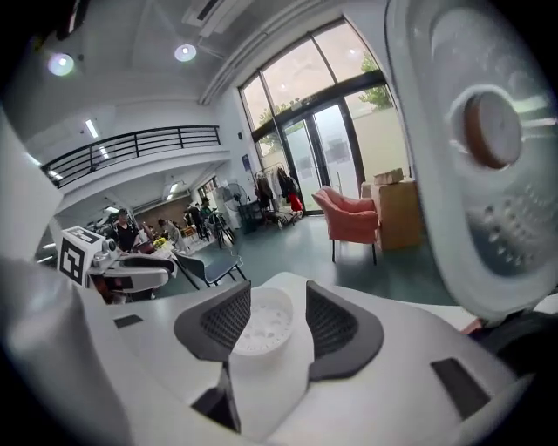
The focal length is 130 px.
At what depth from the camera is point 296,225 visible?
317.0cm

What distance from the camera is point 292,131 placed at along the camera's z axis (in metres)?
2.911

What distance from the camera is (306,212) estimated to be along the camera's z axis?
354.7cm

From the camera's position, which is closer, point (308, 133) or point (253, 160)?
point (308, 133)

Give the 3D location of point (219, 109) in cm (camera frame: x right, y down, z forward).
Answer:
(-214.1, -392.8, 369.4)

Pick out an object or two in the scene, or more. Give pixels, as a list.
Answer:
- tray [261, 327]

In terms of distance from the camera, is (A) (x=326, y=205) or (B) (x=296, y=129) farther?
(B) (x=296, y=129)

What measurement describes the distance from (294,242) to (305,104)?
3.016 m

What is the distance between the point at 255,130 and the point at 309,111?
1710mm

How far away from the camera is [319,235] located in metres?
2.346

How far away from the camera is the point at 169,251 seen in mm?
1411

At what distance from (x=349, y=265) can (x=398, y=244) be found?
69.7cm

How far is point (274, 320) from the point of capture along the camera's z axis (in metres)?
0.314

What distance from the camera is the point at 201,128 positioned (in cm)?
362.5

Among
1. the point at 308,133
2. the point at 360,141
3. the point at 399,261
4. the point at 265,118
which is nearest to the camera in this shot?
the point at 399,261

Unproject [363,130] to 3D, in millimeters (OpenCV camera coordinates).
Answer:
(1619, -1715, 2021)

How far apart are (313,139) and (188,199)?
22.689 ft

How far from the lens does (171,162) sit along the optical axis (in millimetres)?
2886
